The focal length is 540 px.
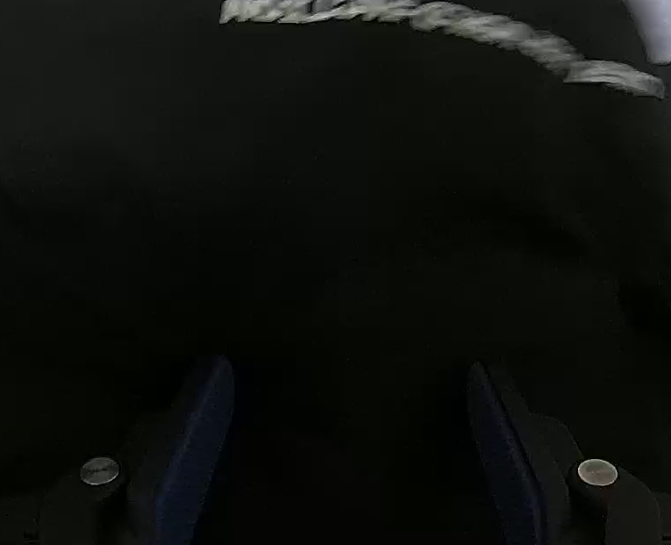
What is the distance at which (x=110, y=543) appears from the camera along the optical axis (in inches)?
2.60

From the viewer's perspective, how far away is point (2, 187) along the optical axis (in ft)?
0.417

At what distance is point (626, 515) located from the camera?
0.065m

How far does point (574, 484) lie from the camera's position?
75 mm
